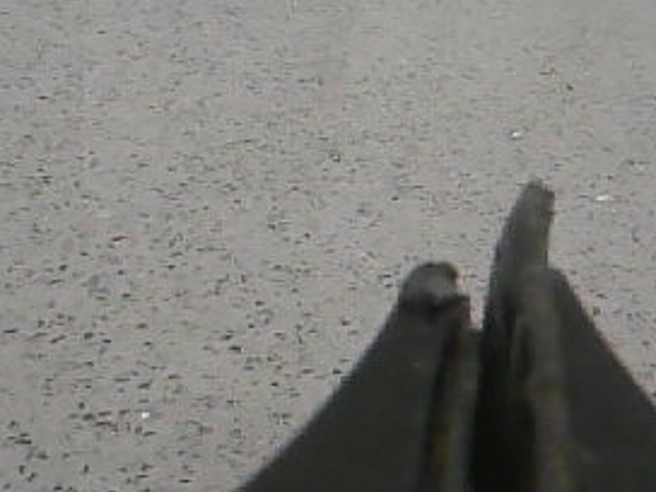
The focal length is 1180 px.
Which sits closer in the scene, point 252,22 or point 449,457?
point 449,457

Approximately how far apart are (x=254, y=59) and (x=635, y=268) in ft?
0.593

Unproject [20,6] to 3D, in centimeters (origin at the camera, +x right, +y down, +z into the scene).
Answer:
(-11.8, -9.4, 47.3)

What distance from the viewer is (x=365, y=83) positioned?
44.2cm

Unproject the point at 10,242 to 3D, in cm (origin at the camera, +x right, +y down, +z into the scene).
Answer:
(-7.9, -0.2, 31.9)

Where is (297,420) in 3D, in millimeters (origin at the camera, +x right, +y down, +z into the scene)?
(-6, 37, 266)

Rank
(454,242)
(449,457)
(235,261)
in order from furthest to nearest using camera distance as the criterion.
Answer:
(454,242) → (235,261) → (449,457)

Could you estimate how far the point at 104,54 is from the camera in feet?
1.435

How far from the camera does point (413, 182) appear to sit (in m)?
0.373

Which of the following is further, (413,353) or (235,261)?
(235,261)

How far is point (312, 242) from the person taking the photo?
0.334 metres

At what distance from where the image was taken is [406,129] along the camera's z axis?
408mm

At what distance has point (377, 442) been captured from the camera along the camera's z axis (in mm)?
86

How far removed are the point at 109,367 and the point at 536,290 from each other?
181 mm

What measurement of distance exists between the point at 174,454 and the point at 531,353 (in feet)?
0.540

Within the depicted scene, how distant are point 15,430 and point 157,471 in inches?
1.20

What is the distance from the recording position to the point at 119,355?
281 mm

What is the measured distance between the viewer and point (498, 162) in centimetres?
39.2

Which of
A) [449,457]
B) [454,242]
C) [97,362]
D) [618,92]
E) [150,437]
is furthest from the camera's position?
[618,92]

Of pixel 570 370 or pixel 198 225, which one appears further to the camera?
pixel 198 225

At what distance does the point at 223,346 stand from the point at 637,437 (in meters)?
0.207

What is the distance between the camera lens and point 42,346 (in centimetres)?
28.1

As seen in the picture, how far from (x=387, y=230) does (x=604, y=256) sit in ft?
0.209
